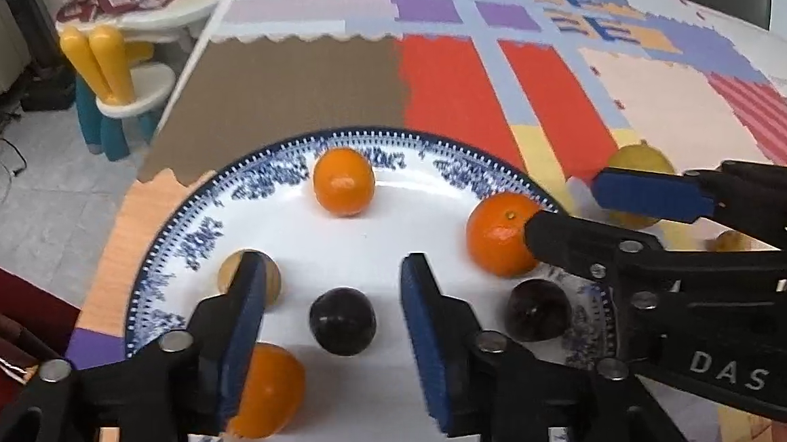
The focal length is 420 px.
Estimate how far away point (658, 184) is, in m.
0.13
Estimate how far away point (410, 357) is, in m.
0.16
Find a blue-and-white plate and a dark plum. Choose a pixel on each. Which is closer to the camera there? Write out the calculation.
Blue-and-white plate: pixel (176, 261), depth ≈ 18.4 cm
Dark plum: pixel (342, 320), depth ≈ 14.9 cm
Comparison: 14.9 < 18.4
Closer: dark plum
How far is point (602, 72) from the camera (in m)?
0.32
